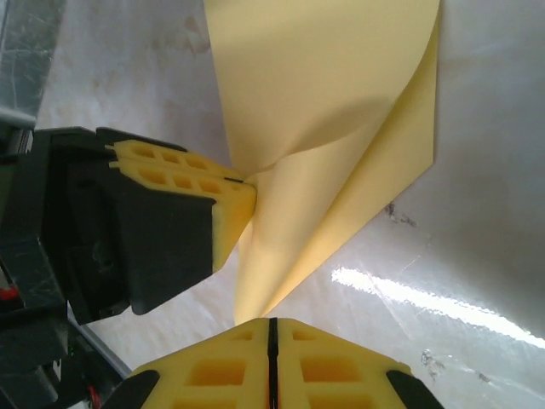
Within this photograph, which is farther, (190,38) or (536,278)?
(190,38)

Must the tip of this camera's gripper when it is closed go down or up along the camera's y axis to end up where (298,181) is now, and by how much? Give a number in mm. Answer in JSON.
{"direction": "up", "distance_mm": 44}

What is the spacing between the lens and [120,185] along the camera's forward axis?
4.31 inches

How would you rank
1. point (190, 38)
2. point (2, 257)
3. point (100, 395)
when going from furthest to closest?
point (100, 395)
point (190, 38)
point (2, 257)

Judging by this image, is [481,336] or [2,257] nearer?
[2,257]

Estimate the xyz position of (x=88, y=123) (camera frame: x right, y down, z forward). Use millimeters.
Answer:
(-159, -74, 288)

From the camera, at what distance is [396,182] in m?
0.115

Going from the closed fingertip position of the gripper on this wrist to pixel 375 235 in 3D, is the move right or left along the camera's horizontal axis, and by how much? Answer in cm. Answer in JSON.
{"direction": "right", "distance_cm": 3.8}

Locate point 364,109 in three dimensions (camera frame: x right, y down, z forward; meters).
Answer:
(0.033, -0.035, 0.118)

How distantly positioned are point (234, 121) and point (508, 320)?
0.439 feet

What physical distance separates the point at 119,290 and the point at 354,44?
0.126m

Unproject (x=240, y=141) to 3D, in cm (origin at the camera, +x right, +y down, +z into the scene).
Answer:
(-1.6, -3.2, 16.3)

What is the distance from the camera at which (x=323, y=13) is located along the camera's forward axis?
0.123 m

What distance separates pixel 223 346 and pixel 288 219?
6.2cm

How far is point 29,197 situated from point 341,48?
0.366 feet

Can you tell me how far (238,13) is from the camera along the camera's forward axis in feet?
0.489

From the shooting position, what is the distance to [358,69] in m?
0.118

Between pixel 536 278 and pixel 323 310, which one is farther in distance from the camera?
pixel 323 310

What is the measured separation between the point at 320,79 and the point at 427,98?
0.138ft

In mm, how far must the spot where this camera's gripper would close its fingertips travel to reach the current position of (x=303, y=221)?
45

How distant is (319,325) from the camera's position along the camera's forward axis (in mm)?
151

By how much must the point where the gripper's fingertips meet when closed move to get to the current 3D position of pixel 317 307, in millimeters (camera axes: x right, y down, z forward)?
(19, 9, 57)

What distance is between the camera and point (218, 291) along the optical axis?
0.657ft

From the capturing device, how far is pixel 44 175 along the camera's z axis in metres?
0.101

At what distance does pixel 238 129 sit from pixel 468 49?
0.100 meters

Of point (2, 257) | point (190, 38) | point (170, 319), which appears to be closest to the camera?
point (2, 257)

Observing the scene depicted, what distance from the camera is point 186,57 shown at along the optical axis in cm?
18.1
